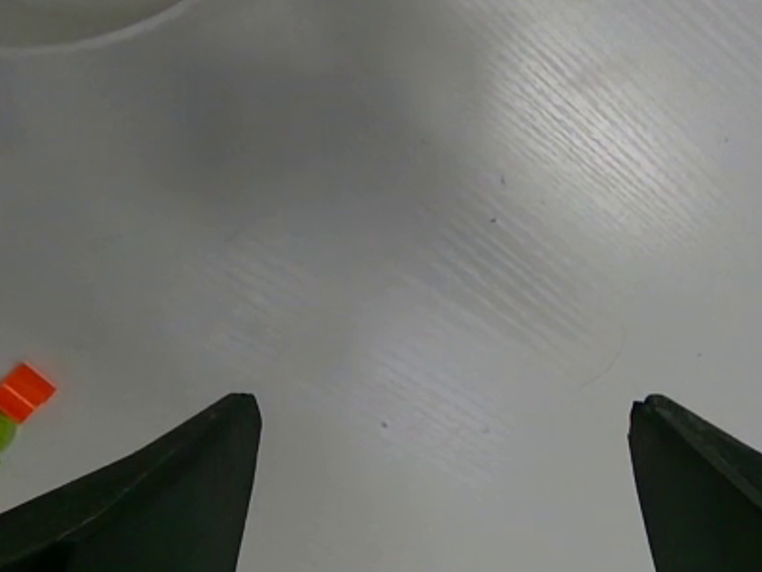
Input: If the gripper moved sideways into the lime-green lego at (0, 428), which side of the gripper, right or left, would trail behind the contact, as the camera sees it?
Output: right
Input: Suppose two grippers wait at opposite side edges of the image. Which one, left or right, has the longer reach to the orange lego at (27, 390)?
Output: right
